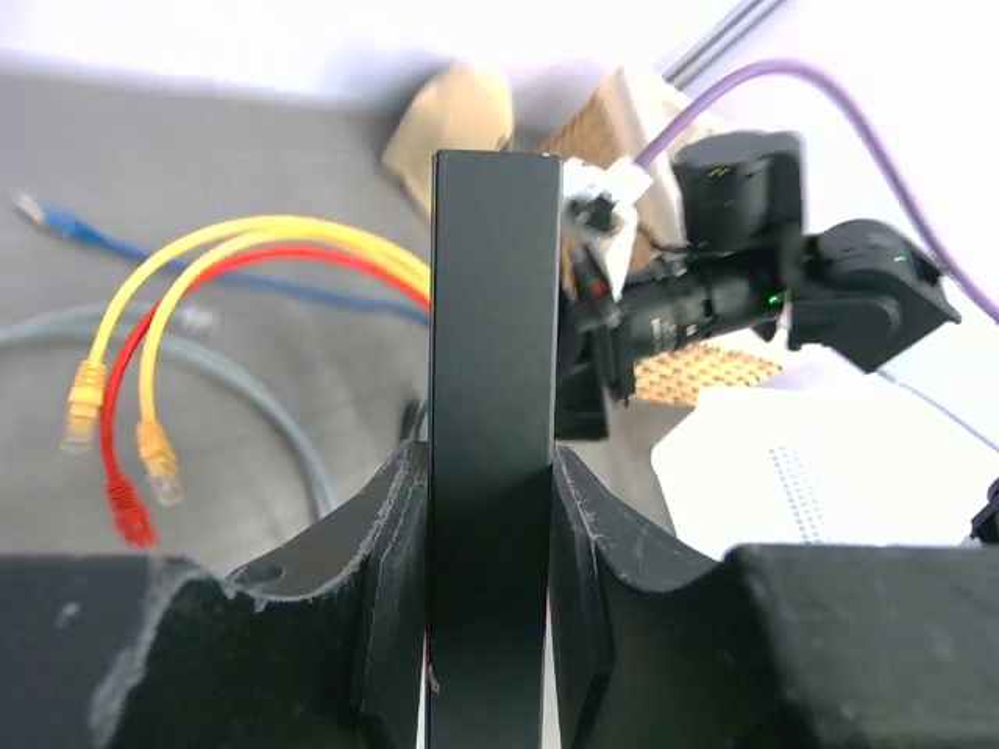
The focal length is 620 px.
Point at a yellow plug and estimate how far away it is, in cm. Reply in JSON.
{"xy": [91, 375], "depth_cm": 36.1}
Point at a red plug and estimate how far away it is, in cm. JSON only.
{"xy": [133, 521], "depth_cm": 36.2}
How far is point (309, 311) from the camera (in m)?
0.51
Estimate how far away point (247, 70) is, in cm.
53.4
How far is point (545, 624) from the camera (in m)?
0.12
